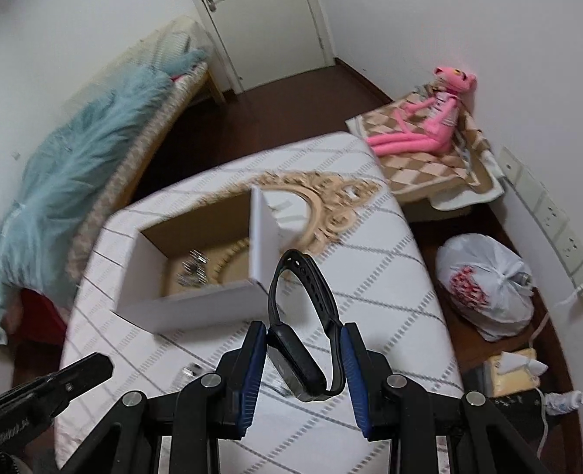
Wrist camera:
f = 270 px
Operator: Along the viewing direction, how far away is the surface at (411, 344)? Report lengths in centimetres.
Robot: 20.3
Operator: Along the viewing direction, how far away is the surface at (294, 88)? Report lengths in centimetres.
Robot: 188.9
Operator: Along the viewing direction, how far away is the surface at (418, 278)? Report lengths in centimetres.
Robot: 24.0
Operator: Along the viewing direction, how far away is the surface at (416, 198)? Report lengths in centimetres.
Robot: 60.4
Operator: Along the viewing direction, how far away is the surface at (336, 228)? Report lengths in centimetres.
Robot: 30.7
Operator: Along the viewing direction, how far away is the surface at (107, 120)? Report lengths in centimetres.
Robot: 82.3
